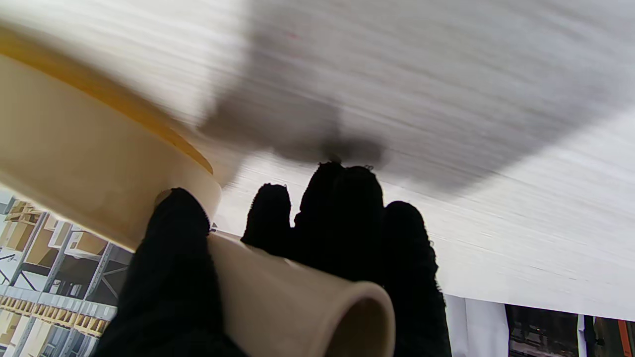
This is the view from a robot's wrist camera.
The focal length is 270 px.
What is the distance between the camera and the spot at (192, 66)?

~3.4in

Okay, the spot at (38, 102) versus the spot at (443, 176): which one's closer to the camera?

The spot at (38, 102)

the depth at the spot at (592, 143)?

~2.8in

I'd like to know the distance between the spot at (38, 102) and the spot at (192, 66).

~1.9in

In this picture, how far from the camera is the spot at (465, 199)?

~4.9in

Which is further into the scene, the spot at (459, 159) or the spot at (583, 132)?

The spot at (459, 159)

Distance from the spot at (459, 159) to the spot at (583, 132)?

~1.3in

